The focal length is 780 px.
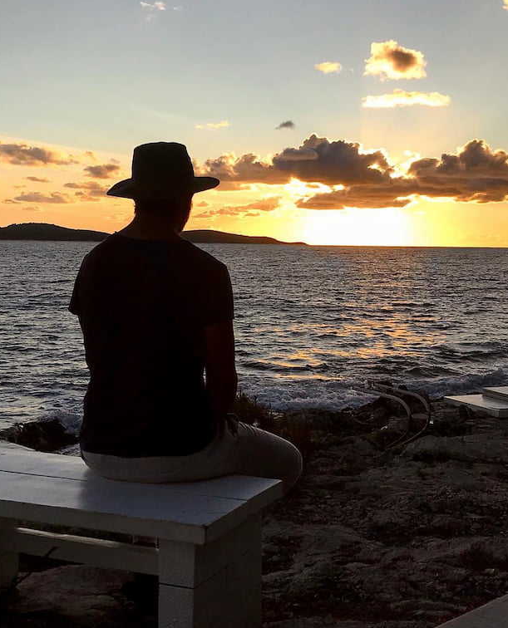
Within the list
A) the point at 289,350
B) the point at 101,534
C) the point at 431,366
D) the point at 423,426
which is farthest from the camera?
the point at 289,350

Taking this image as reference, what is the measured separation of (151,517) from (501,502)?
371cm

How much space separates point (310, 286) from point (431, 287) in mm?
11267

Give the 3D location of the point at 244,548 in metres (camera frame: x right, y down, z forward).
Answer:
(-0.03, 0.92, 3.09)

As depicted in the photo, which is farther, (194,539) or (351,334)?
(351,334)

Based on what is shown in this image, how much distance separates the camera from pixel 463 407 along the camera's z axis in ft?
36.2

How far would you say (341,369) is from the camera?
21319mm

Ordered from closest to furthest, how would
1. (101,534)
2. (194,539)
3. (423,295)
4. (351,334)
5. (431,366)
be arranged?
(194,539) < (101,534) < (431,366) < (351,334) < (423,295)

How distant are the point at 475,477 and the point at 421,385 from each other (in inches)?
468

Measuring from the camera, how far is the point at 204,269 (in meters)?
3.08

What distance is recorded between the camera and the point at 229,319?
3140 mm

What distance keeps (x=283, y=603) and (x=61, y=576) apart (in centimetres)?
111

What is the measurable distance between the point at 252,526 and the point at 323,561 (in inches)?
55.0

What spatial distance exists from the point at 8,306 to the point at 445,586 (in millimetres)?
42799

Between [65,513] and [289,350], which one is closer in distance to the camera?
[65,513]

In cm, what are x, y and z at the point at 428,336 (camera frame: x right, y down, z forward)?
(687, 87, 3025)

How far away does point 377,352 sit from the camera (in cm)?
2471

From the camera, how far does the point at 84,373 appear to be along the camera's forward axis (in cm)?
2095

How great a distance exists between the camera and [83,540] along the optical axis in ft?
10.6

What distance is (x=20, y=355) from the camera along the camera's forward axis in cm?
2426

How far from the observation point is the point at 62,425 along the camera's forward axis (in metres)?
13.2

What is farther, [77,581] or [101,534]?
[101,534]

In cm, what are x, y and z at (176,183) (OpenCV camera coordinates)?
(-32, -54, 321)
